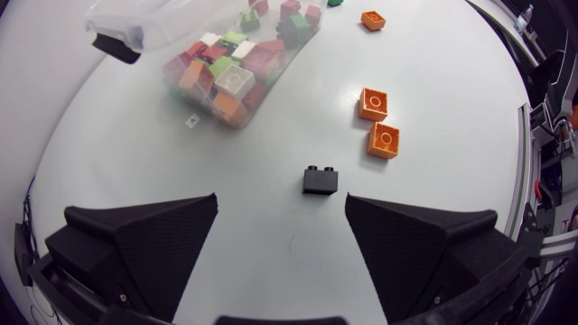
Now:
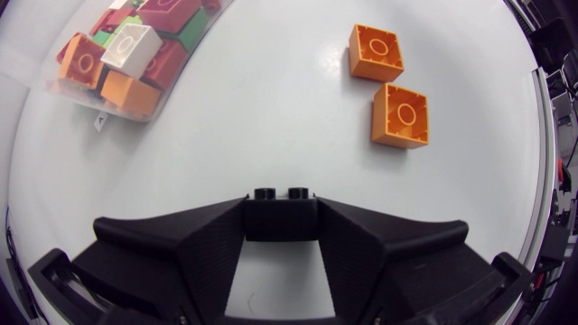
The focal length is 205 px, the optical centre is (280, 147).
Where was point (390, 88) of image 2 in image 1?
[378, 124]
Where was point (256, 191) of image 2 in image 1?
[309, 167]
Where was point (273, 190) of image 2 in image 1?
[316, 167]
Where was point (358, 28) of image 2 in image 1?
[365, 90]
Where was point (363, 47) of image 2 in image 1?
[366, 101]
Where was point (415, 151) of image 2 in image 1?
[393, 161]
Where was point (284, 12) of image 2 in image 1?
[323, 73]
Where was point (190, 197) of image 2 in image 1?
[263, 174]
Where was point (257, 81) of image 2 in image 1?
[307, 115]
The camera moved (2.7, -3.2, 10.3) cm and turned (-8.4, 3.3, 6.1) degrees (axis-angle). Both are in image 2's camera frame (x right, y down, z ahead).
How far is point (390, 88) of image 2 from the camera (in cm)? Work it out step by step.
Same point in image 1: (378, 124)
Lens distortion: too large to triangulate
Depth by eye ≈ 10.2 cm
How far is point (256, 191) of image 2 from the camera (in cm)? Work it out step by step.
Same point in image 1: (309, 167)
Lens distortion: small
With the camera's turn undone = (309, 167) rotated by (8.4, -3.3, -6.1) degrees = (297, 134)
Shift in y = 134 - 191 = -57 px
Pixels from centre = 134 - 147 = -13 px
Depth = (focal length · move down - pixels from centre · move ahead) / shift = (205 · (-3.2) - (-13) · 10.3) / (-57) = (-656 - (-133.9)) / (-57) = -522.1 / (-57) = 9.2 cm
